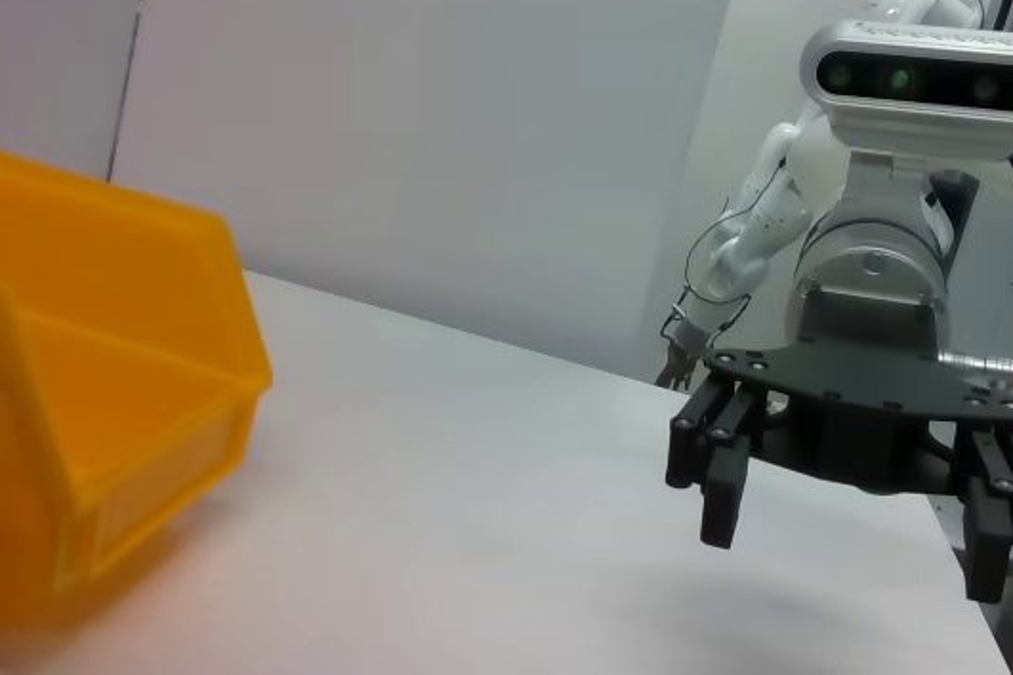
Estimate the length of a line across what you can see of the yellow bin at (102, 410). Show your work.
Actual size ~ 15.3 cm
Edges: (120, 189), (120, 584)
Size in pixels = 584 - 189 = 395 px
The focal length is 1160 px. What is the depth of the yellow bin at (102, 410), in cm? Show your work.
Distance from the camera = focal length * actual size / size in pixels = 1160 * 15.3 / 395 = 44.9 cm
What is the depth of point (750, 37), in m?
2.481
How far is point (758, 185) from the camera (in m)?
2.062
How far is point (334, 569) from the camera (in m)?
0.464
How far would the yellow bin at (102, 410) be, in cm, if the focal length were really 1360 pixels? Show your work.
Distance from the camera = focal length * actual size / size in pixels = 1360 * 15.3 / 395 = 52.7 cm
